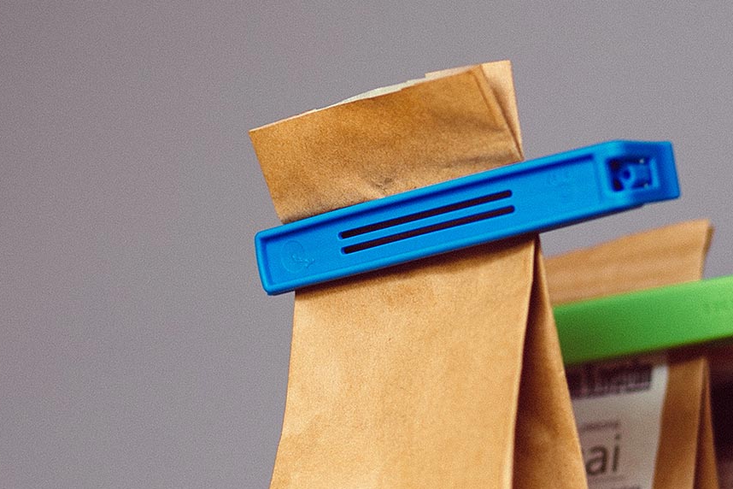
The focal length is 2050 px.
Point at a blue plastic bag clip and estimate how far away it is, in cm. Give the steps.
Position in the image: (468, 215)
Endpoints: (261, 262), (675, 162)
Span in pixels = sqrt((675 - 261)^2 + (262 - 162)^2) = 426 px
Actual span ≈ 12.2 cm
Depth = focal length * actual span / span in pixels = 2050 * 12.2 / 426 = 58.7 cm
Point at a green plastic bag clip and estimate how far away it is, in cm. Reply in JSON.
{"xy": [688, 314], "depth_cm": 66.3}
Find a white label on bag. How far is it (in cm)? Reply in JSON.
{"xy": [620, 462], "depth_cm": 66.6}
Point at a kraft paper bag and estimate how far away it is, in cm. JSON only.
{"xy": [418, 412], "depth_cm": 58.5}
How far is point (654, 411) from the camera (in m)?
0.671
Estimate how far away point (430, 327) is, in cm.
59.5
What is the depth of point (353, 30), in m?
0.913
